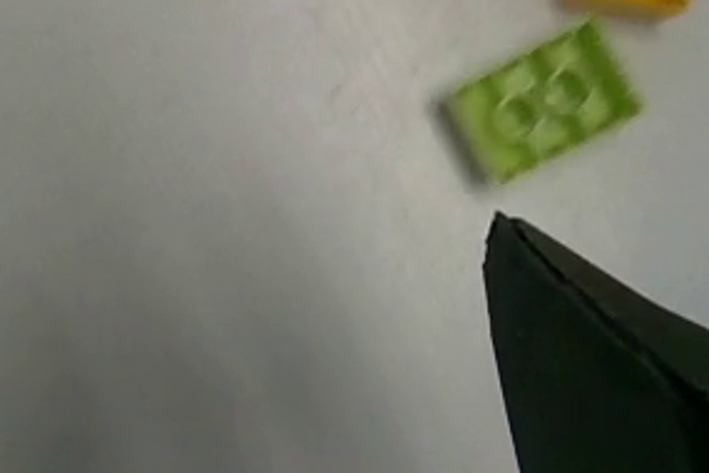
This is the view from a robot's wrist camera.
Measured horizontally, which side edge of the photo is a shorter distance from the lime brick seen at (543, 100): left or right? Right
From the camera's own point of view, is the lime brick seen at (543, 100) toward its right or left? Right
